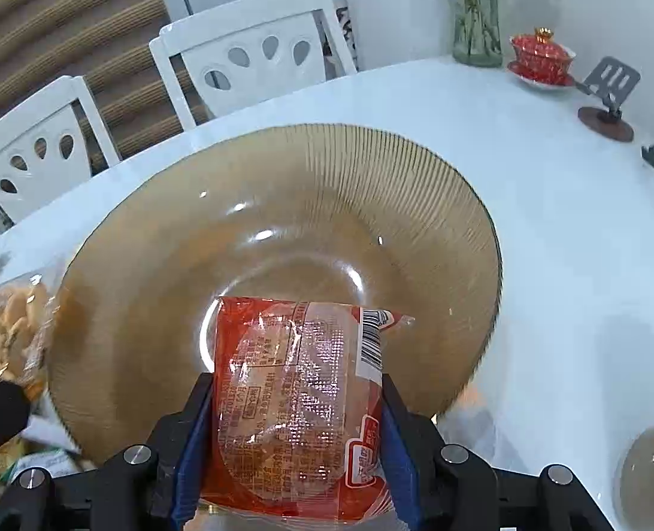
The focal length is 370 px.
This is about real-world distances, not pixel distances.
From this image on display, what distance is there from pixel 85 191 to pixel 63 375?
0.42m

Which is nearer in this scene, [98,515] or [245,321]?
[98,515]

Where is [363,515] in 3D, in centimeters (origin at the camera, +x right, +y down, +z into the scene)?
(1.2, 6.7, 8.4)

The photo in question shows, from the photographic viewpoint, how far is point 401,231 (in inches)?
9.08

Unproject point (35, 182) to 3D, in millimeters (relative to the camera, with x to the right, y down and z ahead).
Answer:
(-597, -186, 580)

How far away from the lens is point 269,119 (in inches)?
19.44

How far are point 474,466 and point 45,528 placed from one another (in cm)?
9.2

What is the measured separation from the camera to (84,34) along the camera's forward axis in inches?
43.06

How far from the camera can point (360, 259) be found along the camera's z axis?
248mm

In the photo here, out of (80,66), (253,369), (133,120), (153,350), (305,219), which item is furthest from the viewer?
(133,120)

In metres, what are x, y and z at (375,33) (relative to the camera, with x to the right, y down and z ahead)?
(0.113, -0.489, 0.666)

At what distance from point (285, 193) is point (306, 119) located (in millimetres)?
237

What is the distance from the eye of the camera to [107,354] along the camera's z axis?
0.657 ft

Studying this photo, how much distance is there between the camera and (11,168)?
54.5 centimetres

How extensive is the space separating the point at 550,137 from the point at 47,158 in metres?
0.87

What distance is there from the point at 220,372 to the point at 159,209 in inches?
8.30

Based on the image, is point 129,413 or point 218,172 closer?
point 129,413

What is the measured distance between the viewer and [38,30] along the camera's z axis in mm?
966

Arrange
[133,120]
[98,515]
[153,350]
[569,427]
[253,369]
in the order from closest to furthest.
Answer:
[98,515] < [253,369] < [569,427] < [153,350] < [133,120]

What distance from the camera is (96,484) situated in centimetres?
5.5

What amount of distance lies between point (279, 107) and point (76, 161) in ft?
1.45

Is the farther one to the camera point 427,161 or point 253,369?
point 427,161

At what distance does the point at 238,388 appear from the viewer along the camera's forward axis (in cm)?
9.5
